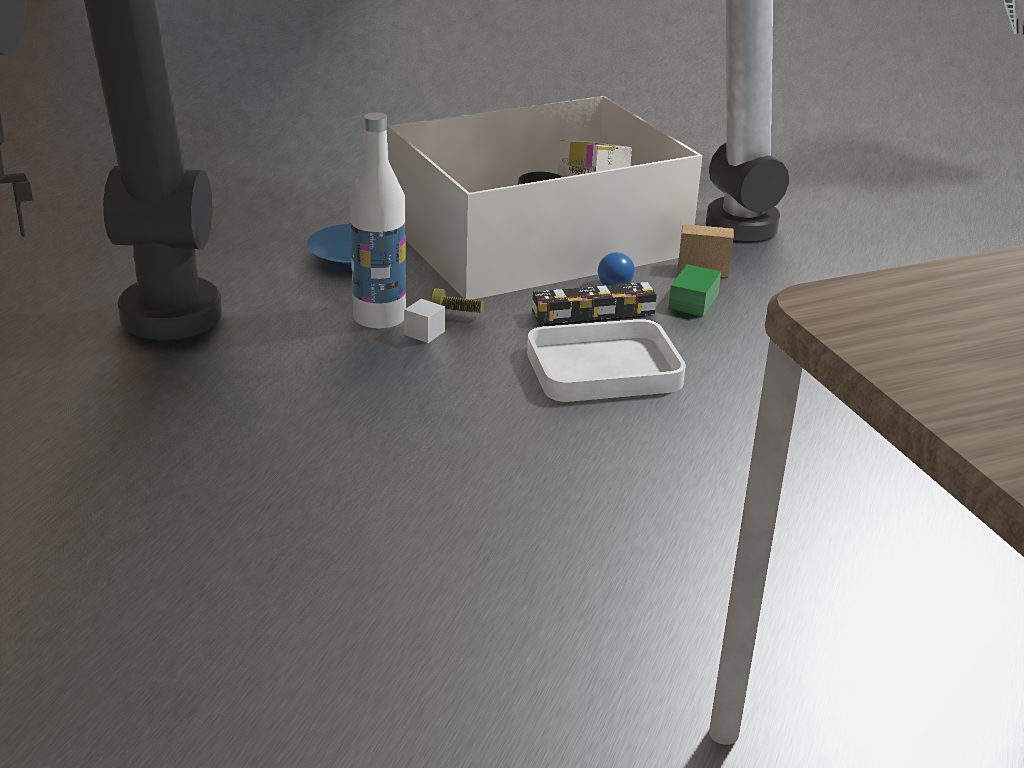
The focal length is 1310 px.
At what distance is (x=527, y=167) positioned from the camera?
2242 mm

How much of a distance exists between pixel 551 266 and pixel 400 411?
428mm

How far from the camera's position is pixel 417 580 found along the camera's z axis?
139.6 centimetres

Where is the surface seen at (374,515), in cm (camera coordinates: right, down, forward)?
(-15.6, 15.0, 149.1)

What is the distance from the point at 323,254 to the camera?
2.041m

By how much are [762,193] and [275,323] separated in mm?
818

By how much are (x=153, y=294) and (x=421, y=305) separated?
1.213ft

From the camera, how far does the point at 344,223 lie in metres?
2.170

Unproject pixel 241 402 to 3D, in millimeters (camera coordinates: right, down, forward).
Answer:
(-348, 24, 1687)

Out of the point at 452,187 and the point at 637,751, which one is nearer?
the point at 637,751

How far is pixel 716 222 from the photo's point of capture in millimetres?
2166

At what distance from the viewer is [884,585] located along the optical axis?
141.5 cm

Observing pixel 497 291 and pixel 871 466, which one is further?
pixel 497 291

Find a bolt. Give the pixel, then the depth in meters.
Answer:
(456, 302), 1.890 meters

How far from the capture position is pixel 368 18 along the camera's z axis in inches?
126.16

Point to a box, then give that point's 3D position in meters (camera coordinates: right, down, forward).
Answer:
(706, 248), at (0.300, -0.209, 2.023)

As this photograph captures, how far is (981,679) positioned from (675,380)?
0.586 metres

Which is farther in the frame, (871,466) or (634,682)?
(871,466)

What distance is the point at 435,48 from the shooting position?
301.4 cm
